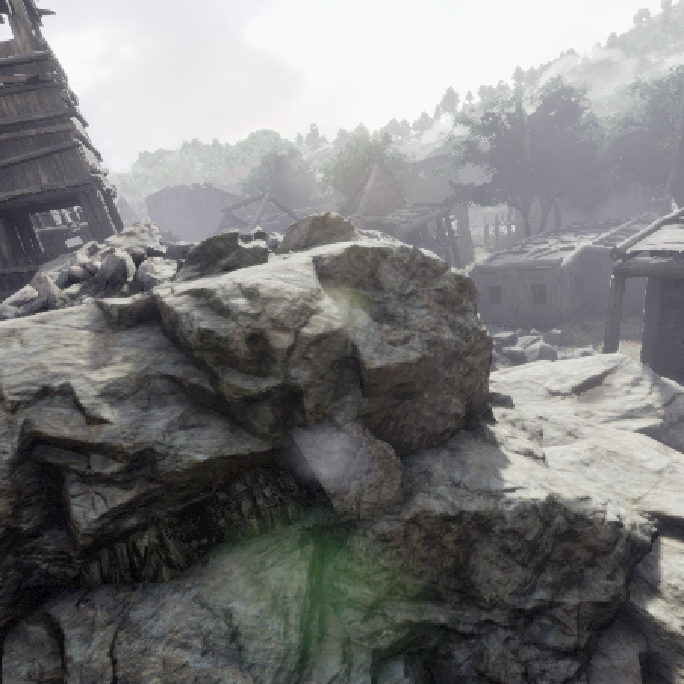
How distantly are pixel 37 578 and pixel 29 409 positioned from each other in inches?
88.2

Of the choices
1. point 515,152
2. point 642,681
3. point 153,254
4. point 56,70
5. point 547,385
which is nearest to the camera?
point 642,681

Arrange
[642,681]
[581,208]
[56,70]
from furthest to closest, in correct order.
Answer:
[581,208], [56,70], [642,681]

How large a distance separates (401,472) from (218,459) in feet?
8.32

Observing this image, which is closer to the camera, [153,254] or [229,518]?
[229,518]

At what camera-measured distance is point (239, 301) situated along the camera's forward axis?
644 centimetres

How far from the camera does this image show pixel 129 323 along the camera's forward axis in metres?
7.37

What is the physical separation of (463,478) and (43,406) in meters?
5.84

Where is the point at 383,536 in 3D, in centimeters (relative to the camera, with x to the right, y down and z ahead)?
(55, 262, 635)

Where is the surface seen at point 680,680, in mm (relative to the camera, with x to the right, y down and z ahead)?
(4328, 4345, 5988)

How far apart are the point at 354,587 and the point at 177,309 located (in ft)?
14.7

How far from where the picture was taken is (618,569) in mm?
6730

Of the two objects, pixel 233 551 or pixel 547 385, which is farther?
pixel 547 385

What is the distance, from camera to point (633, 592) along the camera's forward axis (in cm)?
682

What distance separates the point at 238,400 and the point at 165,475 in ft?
4.32

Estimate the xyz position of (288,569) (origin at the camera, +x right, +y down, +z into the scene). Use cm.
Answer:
(-70, 298, 613)

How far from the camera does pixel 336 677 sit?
5.53 meters

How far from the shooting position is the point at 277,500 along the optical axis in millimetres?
6738

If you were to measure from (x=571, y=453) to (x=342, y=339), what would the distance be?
6.07 metres

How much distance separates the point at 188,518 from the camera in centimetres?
651

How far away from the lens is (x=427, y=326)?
7.83 metres

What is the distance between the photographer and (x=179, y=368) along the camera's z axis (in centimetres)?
683

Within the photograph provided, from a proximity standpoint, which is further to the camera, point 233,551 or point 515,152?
point 515,152
